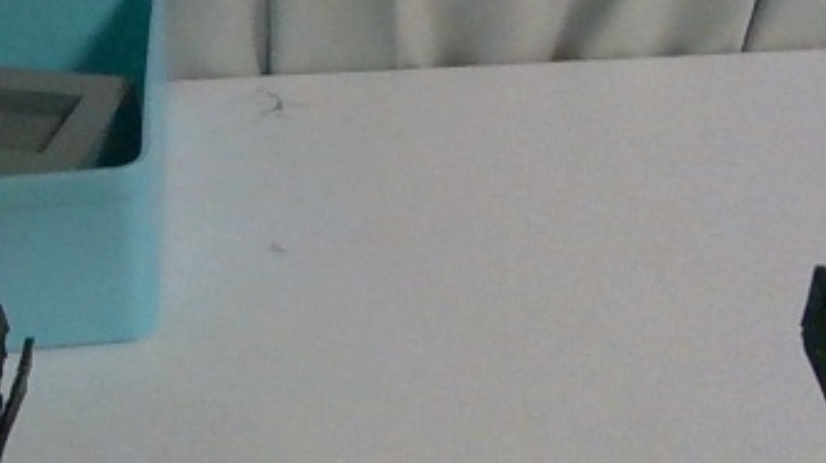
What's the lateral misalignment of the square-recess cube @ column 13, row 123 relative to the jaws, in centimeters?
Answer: 14.4 cm to the left
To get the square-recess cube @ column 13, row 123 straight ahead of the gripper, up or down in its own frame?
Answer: down
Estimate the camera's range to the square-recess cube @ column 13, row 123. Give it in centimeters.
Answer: 48.6 cm
